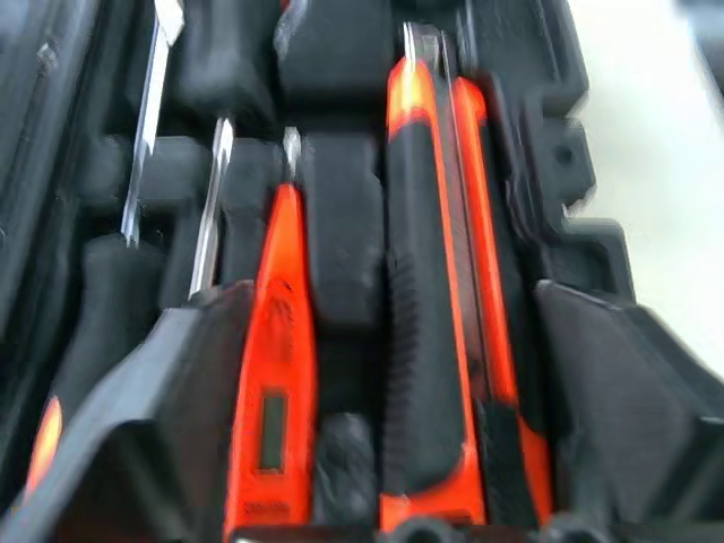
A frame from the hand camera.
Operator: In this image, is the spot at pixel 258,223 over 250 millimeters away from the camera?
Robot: No.
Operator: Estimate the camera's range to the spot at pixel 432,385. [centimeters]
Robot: 9.2 centimeters.
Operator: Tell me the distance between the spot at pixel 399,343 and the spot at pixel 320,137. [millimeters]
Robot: 60 millimeters.
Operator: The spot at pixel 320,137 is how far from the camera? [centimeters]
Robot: 12.2 centimeters.
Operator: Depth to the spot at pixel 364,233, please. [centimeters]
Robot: 11.1 centimeters.
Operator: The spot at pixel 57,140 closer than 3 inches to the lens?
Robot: No.
